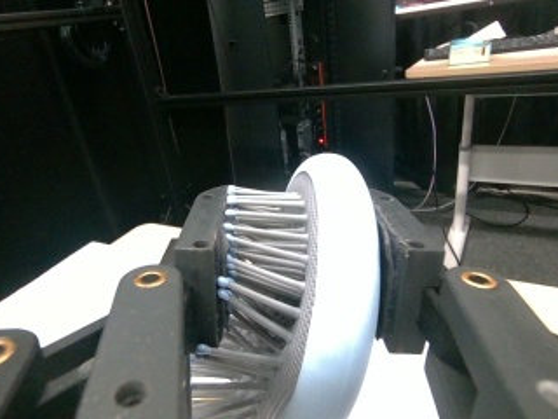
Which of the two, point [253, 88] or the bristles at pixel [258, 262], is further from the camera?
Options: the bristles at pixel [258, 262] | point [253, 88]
point [253, 88]

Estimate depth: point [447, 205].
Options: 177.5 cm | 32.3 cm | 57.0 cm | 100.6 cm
177.5 cm

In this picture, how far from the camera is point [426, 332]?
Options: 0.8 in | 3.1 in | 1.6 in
3.1 in

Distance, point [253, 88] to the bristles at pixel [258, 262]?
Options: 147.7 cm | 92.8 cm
147.7 cm

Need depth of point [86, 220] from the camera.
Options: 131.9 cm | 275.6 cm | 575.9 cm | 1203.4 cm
131.9 cm

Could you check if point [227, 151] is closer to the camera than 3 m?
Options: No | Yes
Yes

